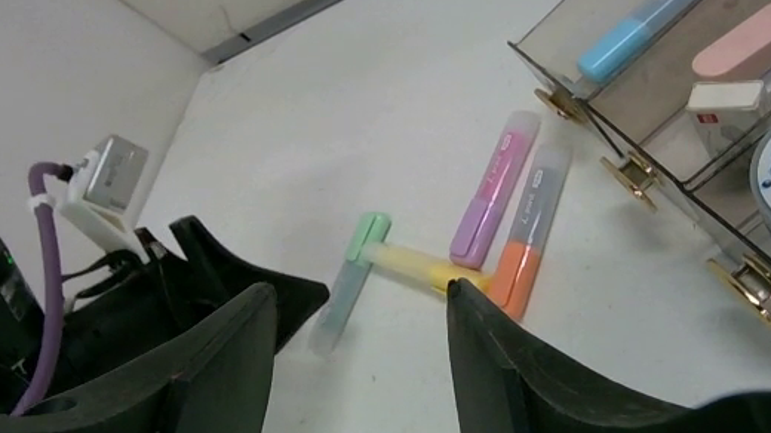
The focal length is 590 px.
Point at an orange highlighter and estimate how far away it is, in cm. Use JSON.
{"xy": [513, 282], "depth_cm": 34.2}
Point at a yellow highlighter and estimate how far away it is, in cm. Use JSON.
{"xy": [433, 272], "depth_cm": 38.3}
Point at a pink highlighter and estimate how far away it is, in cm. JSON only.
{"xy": [479, 223], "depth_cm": 38.2}
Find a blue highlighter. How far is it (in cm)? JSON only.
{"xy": [619, 48], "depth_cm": 36.5}
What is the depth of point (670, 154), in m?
0.329
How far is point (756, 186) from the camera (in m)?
0.218
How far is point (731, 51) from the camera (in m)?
0.290
